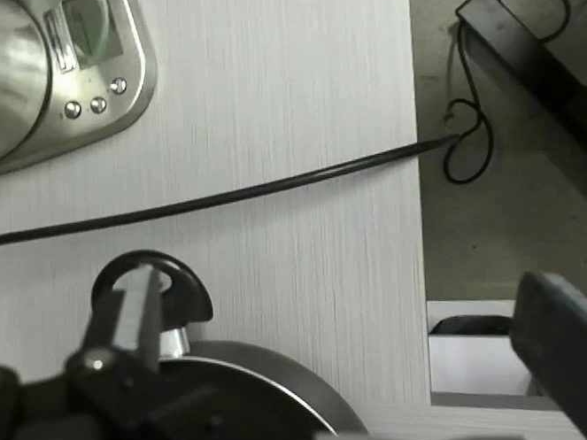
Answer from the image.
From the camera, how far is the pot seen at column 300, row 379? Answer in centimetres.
41.4cm
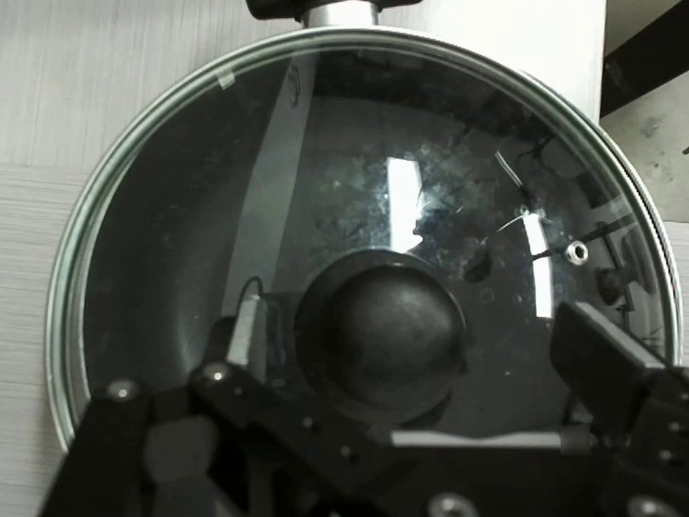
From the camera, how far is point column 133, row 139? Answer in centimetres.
20.6cm
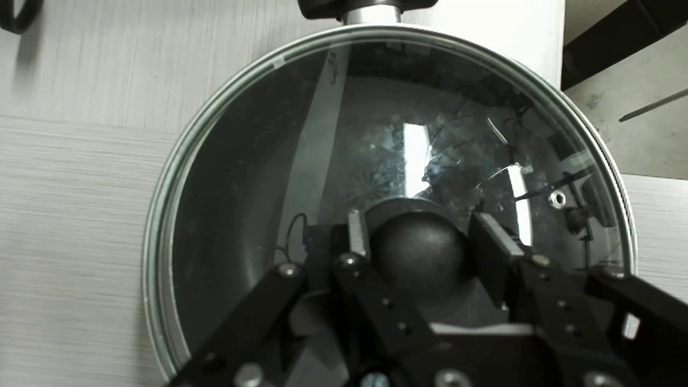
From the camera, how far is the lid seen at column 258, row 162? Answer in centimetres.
20.9cm
